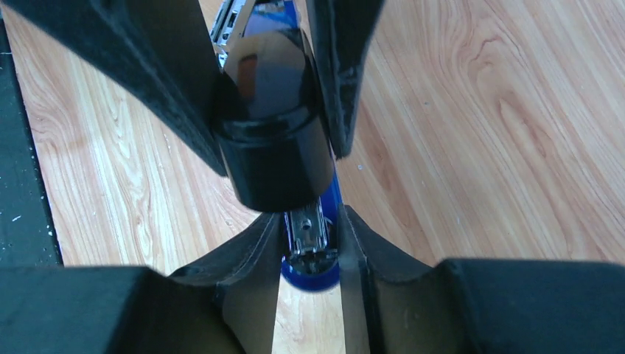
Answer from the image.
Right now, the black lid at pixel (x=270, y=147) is 9 centimetres from the gripper tips.
